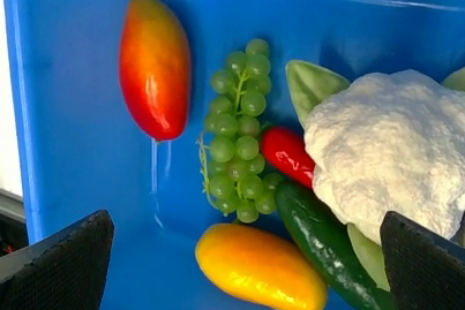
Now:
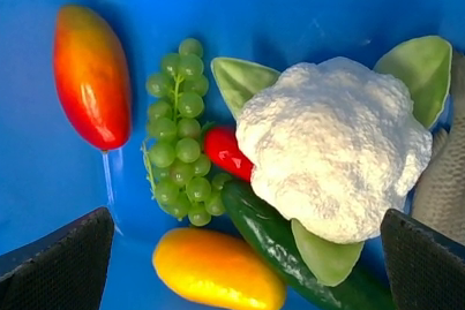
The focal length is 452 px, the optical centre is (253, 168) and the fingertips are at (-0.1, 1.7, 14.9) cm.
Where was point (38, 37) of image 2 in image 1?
[109, 24]
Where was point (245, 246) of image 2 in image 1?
[291, 246]
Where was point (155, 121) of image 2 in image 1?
[216, 116]
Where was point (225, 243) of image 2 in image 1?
[271, 242]
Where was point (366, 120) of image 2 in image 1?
[440, 134]
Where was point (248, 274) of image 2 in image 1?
[292, 274]
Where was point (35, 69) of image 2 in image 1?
[101, 56]
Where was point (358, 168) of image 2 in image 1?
[428, 179]
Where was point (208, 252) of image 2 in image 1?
[253, 250]
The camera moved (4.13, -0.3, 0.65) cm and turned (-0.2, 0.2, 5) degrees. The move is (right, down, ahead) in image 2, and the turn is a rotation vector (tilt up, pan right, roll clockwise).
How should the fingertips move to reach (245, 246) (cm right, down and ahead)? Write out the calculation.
In image 1: (291, 246)
Lens distortion: small
With the camera's turn undone = (291, 246) rotated by (0.2, -0.2, -5) degrees = (296, 241)
Parallax in x = 296 - 245 = 51 px
Pixels from centre = 296 - 253 = 43 px
Depth = (focal length * move right - pixels from centre * move ahead) / parallax = (452 * 4.13 - 43 * 0.65) / 51 = (1866.76 - 27.95) / 51 = 1838.81 / 51 = 36.1 cm
Right of the camera = (x - centre x) * depth / focal length = (245 - 253) * 36.1 / 452 = -0.6 cm
Down from the camera = (y - centre y) * depth / focal length = (246 - 168) * 36.1 / 452 = 6.2 cm
From the fingertips = (right, down, depth) - fingertips = (-0.6, 6.2, 36.1) - (-0.1, 1.7, 14.9) = (-0.5, 4.5, 21.2) cm
Between the fingers? no
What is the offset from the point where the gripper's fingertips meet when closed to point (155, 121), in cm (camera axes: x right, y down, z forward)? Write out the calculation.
In image 1: (216, 116)
Lens distortion: small
With the camera's turn undone = (216, 116) rotated by (0.2, -0.2, -5) degrees = (210, 118)
Parallax in x = 210 - 155 = 55 px
Pixels from centre = 210 - 253 = -43 px
Depth = (focal length * move right - pixels from centre * move ahead) / parallax = (452 * 4.13 - (-43) * 0.65) / 55 = (1866.76 - (-27.95)) / 55 = 1894.71 / 55 = 34.4 cm
Right of the camera = (x - centre x) * depth / focal length = (155 - 253) * 34.4 / 452 = -7.5 cm
Down from the camera = (y - centre y) * depth / focal length = (121 - 168) * 34.4 / 452 = -3.6 cm
From the fingertips = (right, down, depth) - fingertips = (-7.5, -3.6, 34.4) - (-0.1, 1.7, 14.9) = (-7.4, -5.3, 19.5) cm
Between the fingers? no
